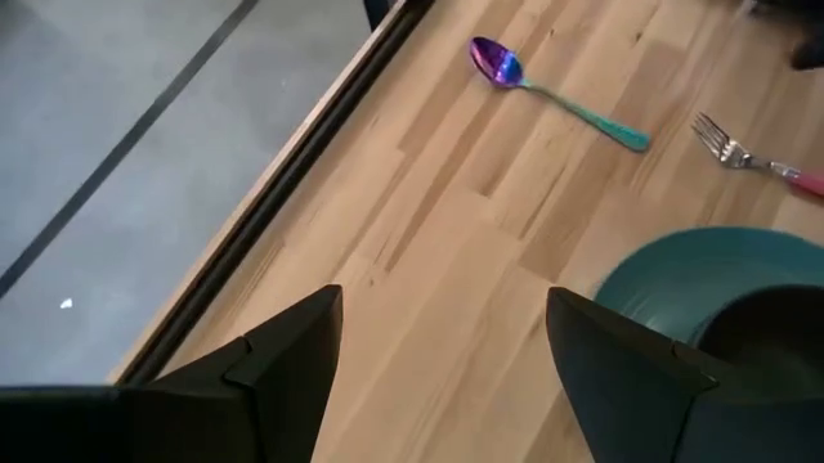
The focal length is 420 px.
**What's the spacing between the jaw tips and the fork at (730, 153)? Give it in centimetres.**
40.2

